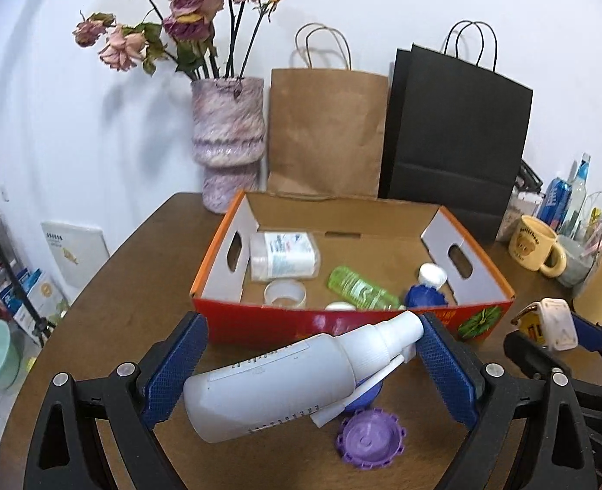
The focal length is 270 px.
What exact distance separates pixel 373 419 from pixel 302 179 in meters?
0.39

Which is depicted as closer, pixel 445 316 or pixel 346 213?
pixel 445 316

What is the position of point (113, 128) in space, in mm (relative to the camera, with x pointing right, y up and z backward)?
(-460, 278, -486)

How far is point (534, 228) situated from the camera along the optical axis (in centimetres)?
38.7

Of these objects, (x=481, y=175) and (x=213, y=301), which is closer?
(x=213, y=301)

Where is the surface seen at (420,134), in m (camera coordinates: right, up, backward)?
(0.186, 0.172, -0.361)

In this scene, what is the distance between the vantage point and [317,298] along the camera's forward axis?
1.018 feet

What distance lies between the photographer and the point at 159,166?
538 millimetres

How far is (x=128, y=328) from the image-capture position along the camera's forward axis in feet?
0.80

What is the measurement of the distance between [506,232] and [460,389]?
53.9cm

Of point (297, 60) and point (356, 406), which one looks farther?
point (297, 60)

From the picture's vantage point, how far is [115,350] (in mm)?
218

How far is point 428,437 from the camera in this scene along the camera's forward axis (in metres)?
0.17

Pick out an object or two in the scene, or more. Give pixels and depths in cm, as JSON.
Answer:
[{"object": "round brown wooden table", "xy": [108, 301], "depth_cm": 27.0}, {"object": "purple ridged cap", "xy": [370, 438], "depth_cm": 16.4}, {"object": "white plastic spray bottle", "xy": [285, 379], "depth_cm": 8.3}, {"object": "red cardboard box", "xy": [268, 325], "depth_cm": 21.9}]

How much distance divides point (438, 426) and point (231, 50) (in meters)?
0.51

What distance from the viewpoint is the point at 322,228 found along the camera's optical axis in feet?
1.40

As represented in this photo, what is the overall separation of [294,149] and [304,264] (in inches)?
9.15

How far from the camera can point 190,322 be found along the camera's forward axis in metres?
0.10
